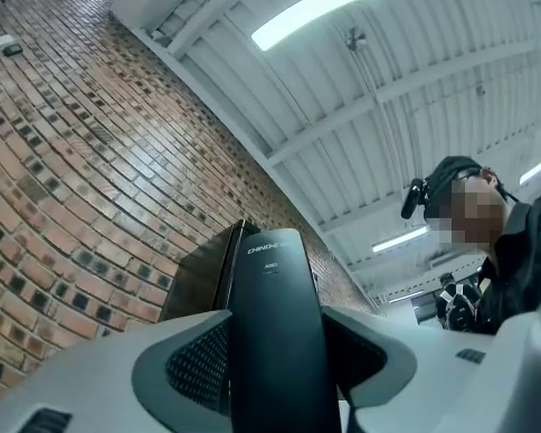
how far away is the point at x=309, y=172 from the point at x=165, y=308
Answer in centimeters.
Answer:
213.5 centimeters
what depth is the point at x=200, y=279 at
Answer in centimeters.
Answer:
39.9 centimeters
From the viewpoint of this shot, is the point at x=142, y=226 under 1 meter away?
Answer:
Yes
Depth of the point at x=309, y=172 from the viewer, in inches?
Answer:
86.6 inches
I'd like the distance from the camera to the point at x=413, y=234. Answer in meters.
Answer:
2.146 meters
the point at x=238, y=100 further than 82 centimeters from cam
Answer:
Yes
